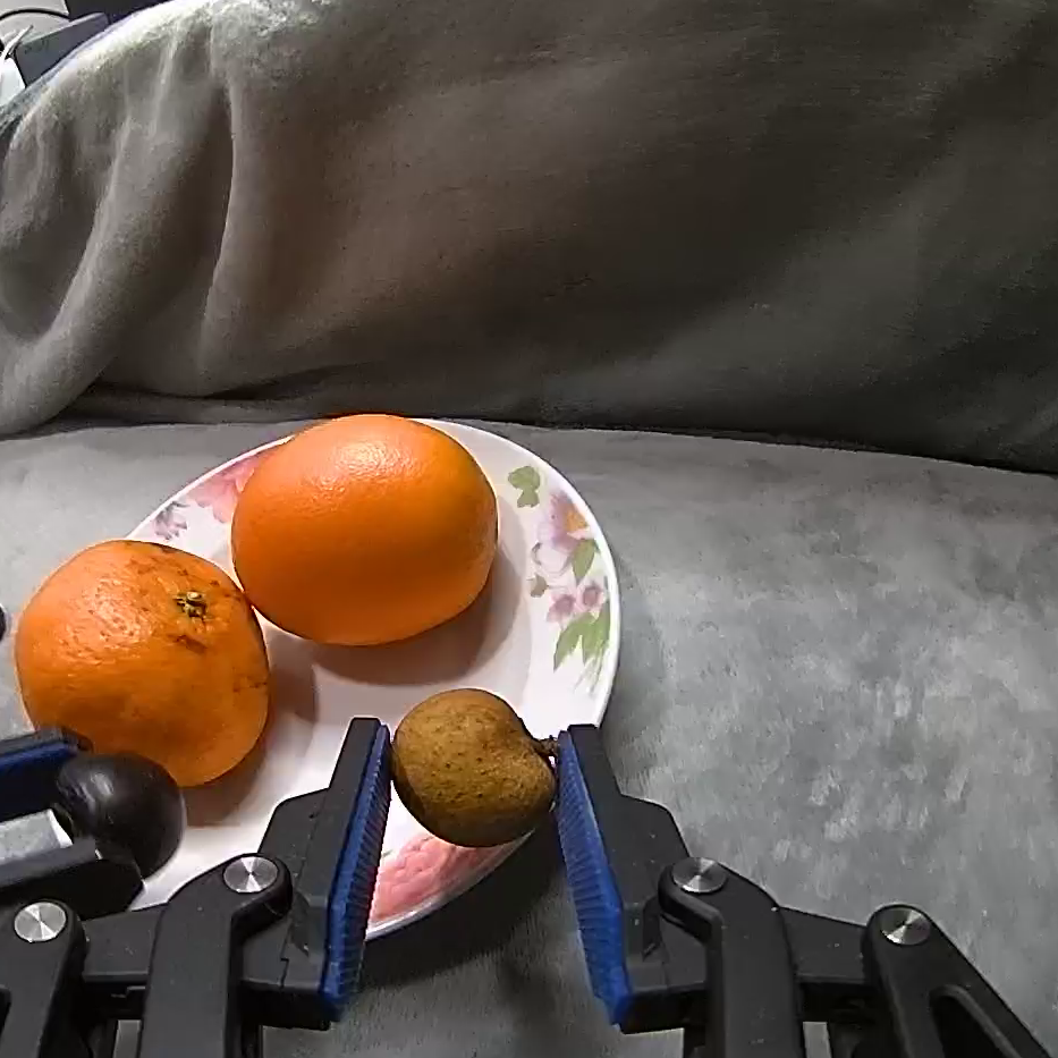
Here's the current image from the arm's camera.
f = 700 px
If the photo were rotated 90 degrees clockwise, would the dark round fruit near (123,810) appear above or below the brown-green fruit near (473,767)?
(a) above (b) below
(a) above
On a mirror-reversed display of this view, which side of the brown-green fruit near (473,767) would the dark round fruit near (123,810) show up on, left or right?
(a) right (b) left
(a) right
